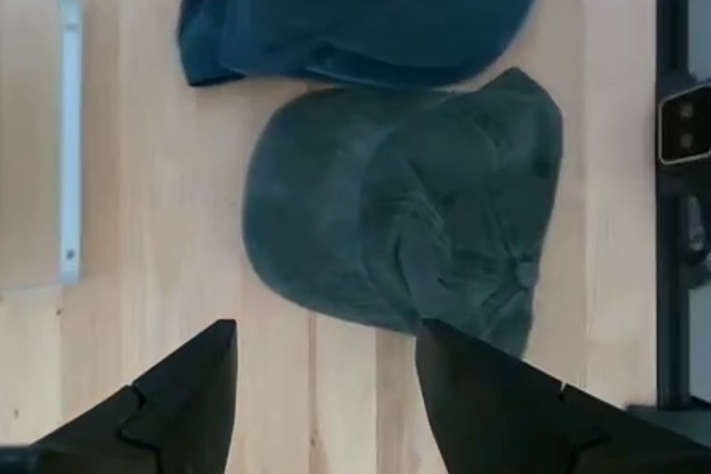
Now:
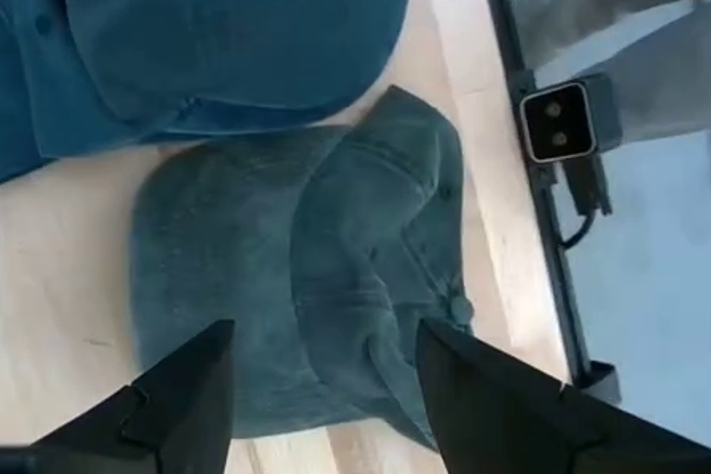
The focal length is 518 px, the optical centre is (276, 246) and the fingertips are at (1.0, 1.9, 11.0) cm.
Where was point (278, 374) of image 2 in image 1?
[336, 257]
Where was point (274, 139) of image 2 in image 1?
[397, 94]
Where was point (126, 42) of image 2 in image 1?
out of view
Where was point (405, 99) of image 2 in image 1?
[518, 78]
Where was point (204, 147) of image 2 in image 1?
[340, 90]
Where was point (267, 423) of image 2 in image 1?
[323, 301]
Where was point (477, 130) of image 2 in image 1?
[606, 123]
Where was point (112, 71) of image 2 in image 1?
[263, 13]
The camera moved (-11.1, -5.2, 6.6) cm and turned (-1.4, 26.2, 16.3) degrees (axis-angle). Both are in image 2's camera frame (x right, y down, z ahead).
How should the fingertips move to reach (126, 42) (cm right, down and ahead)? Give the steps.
Same point in image 1: out of view, so can't triangulate
Depth ≈ 17.7 cm
Right of the camera = (x − centre x) × depth ÷ focal length = (126 − 276) × 17.7 ÷ 518 = -5.1 cm
Down from the camera = (y − centre y) × depth ÷ focal length = (42 − 246) × 17.7 ÷ 518 = -7.0 cm
From the fingertips = (right, down, depth) − fingertips = (-5.1, -7.0, 17.7) − (1.0, 1.9, 11.0) = (-6.1, -8.9, 6.7) cm
Between the fingers? no
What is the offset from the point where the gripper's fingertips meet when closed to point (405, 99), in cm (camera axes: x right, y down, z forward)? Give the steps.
Same point in image 1: (518, 78)
Lens distortion: small
Without the rotation = (518, 78) rotated by (1.4, -26.2, -16.3) degrees = (216, 52)
Shift in x = 216 − 405 = -189 px
Pixels from centre = 216 − 276 = -60 px
Depth = (focal length × move right − pixels from centre × move ahead) ÷ shift = (518 × (-11.1) − (-60) × 6.6) ÷ (-189) = (-5749.8 − (-396)) ÷ (-189) = -5353.8 ÷ (-189) = 28.3 cm
Right of the camera = (x − centre x) × depth ÷ focal length = (405 − 276) × 28.3 ÷ 518 = 7.0 cm
Down from the camera = (y − centre y) × depth ÷ focal length = (99 − 246) × 28.3 ÷ 518 = -8.0 cm
From the fingertips = (right, down, depth) − fingertips = (7.0, -8.0, 28.3) − (1.0, 1.9, 11.0) = (6.0, -9.9, 17.3) cm
Between the fingers? no
